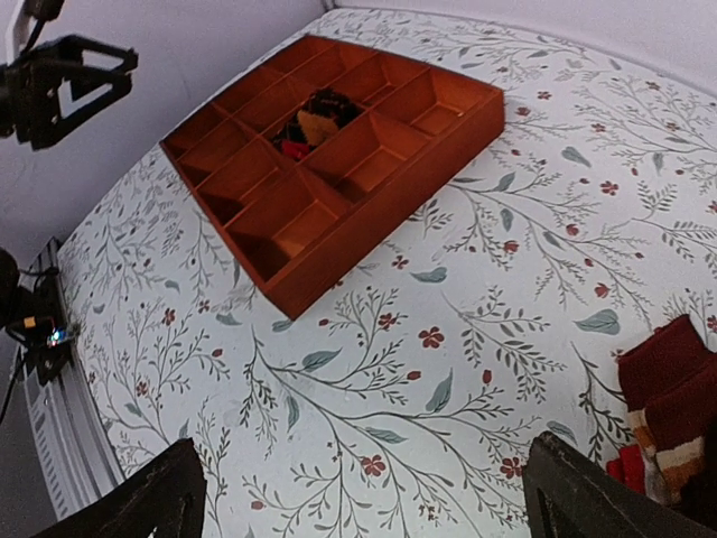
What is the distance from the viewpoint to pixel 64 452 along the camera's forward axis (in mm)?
298

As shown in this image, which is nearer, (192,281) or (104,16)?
(192,281)

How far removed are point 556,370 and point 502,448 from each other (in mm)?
62

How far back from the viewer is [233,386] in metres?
0.287

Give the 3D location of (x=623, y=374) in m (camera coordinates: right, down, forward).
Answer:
(0.168, 0.070, 0.198)

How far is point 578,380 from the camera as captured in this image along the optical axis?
213 mm

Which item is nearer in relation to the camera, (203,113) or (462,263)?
(462,263)

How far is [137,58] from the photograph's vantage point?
0.291 meters

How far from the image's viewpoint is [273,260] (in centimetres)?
33.7

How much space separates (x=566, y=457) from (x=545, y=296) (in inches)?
7.69

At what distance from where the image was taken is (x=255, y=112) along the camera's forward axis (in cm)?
43.8

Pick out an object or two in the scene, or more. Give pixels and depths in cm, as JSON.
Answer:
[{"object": "maroon sock", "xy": [672, 392], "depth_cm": 16.5}]

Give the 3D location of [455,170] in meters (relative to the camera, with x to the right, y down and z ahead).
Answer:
(0.085, -0.085, 0.329)

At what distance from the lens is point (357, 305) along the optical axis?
0.959 ft

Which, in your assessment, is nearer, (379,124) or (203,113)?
(379,124)

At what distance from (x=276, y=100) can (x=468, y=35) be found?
0.288m

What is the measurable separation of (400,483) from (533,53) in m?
0.490

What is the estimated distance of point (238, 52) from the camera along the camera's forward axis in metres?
0.645
